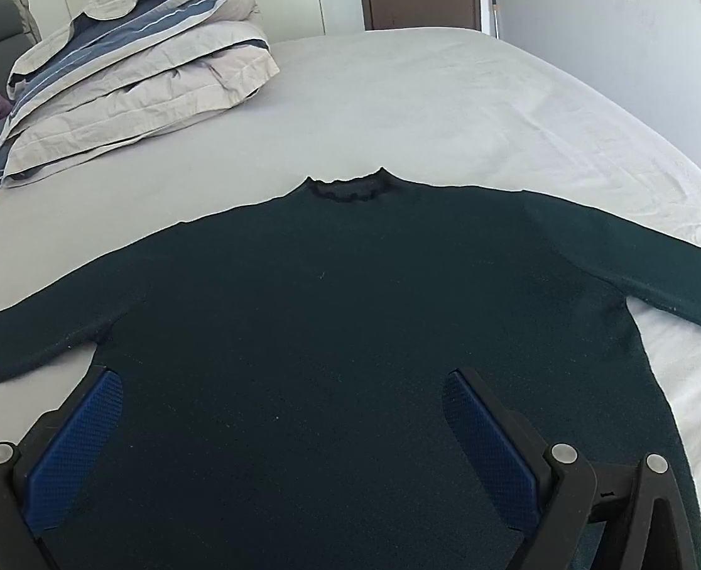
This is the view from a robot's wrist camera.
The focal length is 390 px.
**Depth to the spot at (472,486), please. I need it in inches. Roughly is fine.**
I'd estimate 8in.

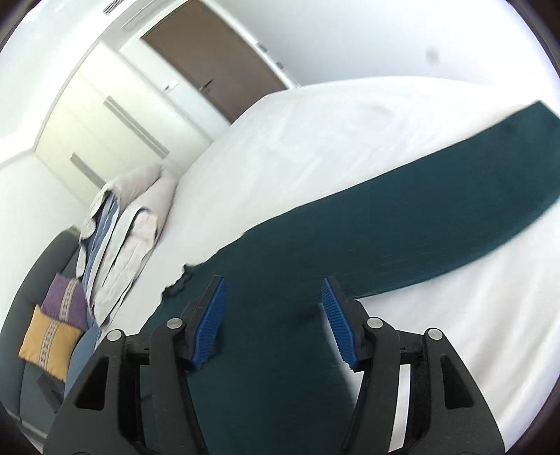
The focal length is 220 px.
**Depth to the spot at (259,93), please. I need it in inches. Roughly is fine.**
I'd estimate 89in.

